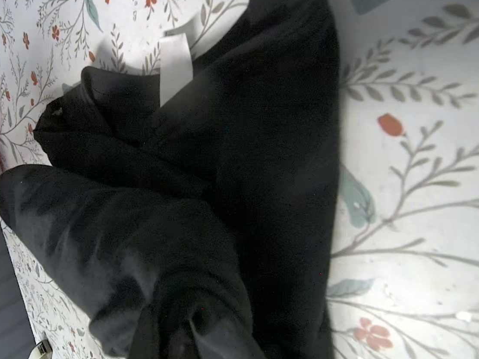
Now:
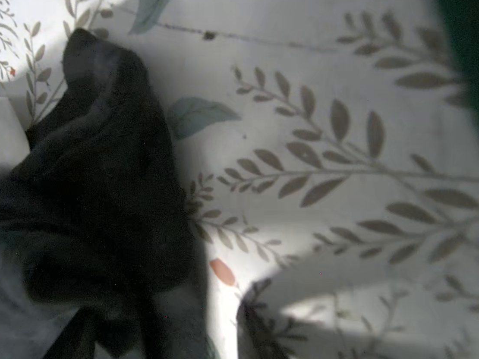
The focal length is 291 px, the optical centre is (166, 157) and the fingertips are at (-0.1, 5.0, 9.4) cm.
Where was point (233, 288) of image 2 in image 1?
[399, 137]
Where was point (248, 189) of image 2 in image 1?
[430, 43]
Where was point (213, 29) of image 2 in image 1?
out of view
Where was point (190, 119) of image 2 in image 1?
out of view
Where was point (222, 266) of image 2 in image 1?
[390, 120]
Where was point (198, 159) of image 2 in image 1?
[379, 27]
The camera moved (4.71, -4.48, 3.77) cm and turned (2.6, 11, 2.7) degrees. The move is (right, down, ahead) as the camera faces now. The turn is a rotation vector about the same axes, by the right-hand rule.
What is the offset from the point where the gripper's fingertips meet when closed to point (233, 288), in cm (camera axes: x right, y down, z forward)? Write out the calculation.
In image 1: (399, 137)
Lens distortion: small
Without the rotation = (399, 137) rotated by (-2.6, -11, -2.7) degrees = (318, 143)
Shift in y = 143 − 288 = -145 px
Pixels from centre = 143 − 157 = -14 px
Depth = (focal length × move down − pixels from centre × move ahead) ÷ shift = (291 × (-4.48) − (-14) × 3.77) ÷ (-145) = (-1303.68 − (-52.78)) ÷ (-145) = -1250.9 ÷ (-145) = 8.6 cm
Right of the camera ≈ 2.0 cm
Down from the camera ≈ 3.6 cm
Offset = (right, down, depth) − fingertips = (2.0, 3.6, 8.6) − (-0.1, 5.0, 9.4) = (2.1, -1.4, -0.8) cm
Would closing now pinch that exact spot? maybe
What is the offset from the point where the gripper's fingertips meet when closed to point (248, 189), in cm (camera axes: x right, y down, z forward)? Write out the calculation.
In image 1: (430, 43)
Lens distortion: small, but non-square pixels can throw off triangulation
Depth by eye ≈ 8.2 cm
Right of the camera = (x − centre x) × depth ÷ focal length = (248 − 166) × 8.2 ÷ 291 = 2.3 cm
Down from the camera = (y − centre y) × depth ÷ focal length = (189 − 157) × 8.2 ÷ 291 = 0.9 cm
Offset = (right, down, depth) − fingertips = (2.3, 0.9, 8.2) − (-0.1, 5.0, 9.4) = (2.4, -4.1, -1.2) cm
Would closing now pinch that exact spot? no
